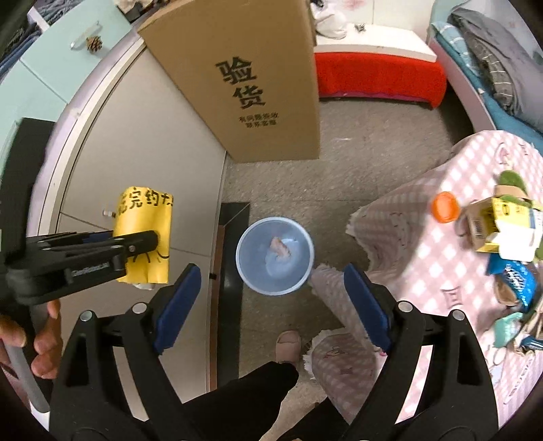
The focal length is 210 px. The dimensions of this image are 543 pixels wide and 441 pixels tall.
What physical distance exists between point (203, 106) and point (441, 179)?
2.408 ft

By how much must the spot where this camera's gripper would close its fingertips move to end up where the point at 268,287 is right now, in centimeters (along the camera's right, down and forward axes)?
(-1.4, 22.0, 52.5)

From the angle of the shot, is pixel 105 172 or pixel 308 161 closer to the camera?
pixel 105 172

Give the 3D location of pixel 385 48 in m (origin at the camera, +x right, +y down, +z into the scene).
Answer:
(0.520, -0.740, 0.644)

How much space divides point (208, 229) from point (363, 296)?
2.747ft

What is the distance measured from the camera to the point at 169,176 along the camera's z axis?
60.4 centimetres

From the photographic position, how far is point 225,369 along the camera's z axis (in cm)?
75.8

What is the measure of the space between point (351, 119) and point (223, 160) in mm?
707

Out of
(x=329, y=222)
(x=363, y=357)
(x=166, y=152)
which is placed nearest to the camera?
(x=363, y=357)

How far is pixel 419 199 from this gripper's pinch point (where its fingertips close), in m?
0.175

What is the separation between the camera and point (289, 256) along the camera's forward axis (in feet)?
2.599

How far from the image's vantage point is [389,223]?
28.7cm

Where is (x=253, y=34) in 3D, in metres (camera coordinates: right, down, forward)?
(-0.049, -0.436, 0.386)

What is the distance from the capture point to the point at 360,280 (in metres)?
0.092

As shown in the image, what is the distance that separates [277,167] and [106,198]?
77.3cm

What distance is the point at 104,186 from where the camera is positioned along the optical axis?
0.362 metres

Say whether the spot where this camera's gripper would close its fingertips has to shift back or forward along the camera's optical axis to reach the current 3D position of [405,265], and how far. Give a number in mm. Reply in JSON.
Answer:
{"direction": "forward", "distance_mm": 29}

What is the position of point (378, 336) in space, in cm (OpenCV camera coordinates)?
(4.3, 5.2, 6.5)

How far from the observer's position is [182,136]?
0.656 m

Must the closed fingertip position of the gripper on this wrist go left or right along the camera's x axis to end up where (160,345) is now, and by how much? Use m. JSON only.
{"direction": "left", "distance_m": 0.043}

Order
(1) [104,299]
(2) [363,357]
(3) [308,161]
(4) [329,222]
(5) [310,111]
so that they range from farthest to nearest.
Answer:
(3) [308,161] → (4) [329,222] → (5) [310,111] → (1) [104,299] → (2) [363,357]

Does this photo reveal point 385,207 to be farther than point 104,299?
No

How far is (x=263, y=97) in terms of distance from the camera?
0.621 meters

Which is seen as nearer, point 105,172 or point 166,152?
point 105,172

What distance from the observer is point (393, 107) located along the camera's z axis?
96.1 centimetres

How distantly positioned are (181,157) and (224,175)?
36.2 centimetres

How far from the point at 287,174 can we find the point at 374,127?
0.534 metres
